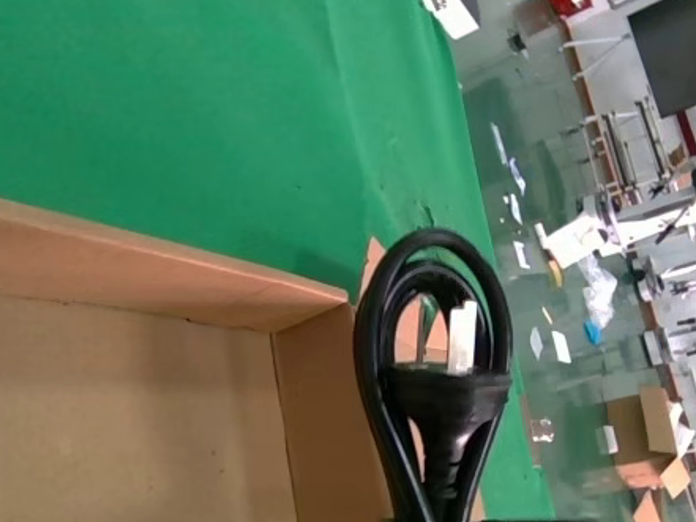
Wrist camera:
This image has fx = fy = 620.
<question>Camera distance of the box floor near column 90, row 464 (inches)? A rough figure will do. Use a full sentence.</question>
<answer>The box floor near column 90, row 464 has a depth from the camera of 9 in.</answer>
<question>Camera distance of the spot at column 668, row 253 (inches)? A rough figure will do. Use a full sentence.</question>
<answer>The spot at column 668, row 253 has a depth from the camera of 241 in.</answer>
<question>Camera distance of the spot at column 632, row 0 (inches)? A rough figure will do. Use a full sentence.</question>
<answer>The spot at column 632, row 0 has a depth from the camera of 248 in.</answer>
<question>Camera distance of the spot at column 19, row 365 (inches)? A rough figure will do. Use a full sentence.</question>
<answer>The spot at column 19, row 365 has a depth from the camera of 8 in.</answer>
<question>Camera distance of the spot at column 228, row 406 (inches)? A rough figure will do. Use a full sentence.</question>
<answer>The spot at column 228, row 406 has a depth from the camera of 11 in.</answer>
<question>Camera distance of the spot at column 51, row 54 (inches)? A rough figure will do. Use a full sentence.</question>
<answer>The spot at column 51, row 54 has a depth from the camera of 10 in.</answer>
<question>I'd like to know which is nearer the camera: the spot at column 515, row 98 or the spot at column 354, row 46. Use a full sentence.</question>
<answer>In this photo, of the spot at column 515, row 98 and the spot at column 354, row 46, the one closer to the camera is the spot at column 354, row 46.</answer>
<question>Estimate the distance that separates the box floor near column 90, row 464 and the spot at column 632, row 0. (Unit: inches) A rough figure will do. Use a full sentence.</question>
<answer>Measured in 3D, the distance from the box floor near column 90, row 464 to the spot at column 632, row 0 is 288 in.</answer>
